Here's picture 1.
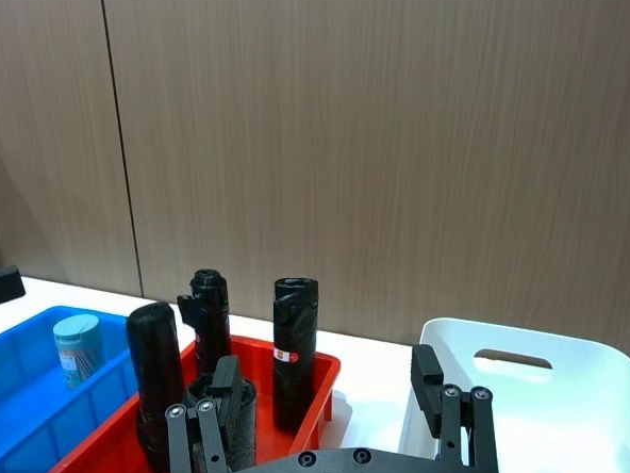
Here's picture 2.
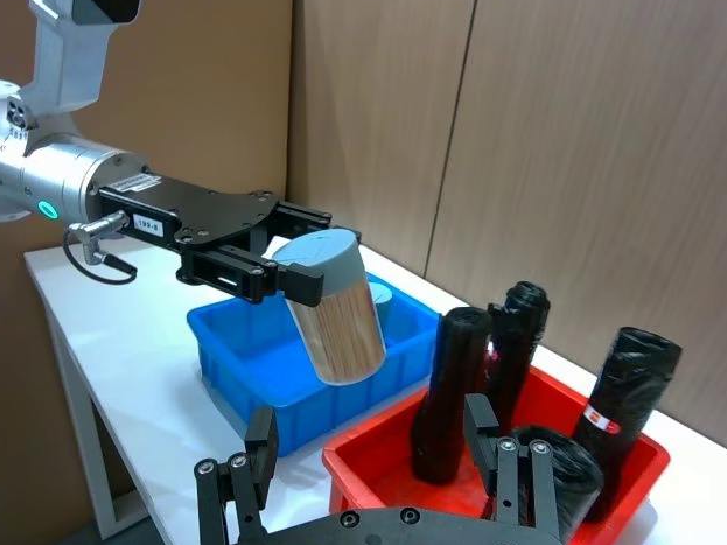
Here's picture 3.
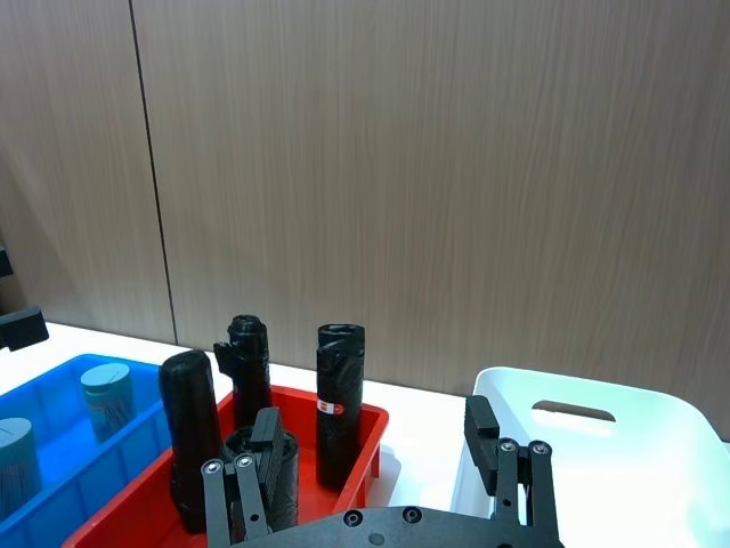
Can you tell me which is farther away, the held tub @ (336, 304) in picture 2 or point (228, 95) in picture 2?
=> I'd go with point (228, 95) in picture 2.
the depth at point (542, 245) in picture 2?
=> I'd estimate 60.6 cm.
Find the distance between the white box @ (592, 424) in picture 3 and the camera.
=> Close to 45.1 cm.
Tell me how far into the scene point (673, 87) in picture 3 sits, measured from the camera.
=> Estimated at 45.0 cm.
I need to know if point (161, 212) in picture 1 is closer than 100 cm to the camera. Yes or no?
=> yes
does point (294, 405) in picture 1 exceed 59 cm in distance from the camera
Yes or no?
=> no
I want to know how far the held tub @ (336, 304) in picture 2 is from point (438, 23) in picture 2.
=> Just about 54.8 cm.
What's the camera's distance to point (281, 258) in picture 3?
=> I'd estimate 64.7 cm.
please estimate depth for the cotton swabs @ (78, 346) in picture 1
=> 48.9 cm.
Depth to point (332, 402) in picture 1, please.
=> About 50.8 cm.
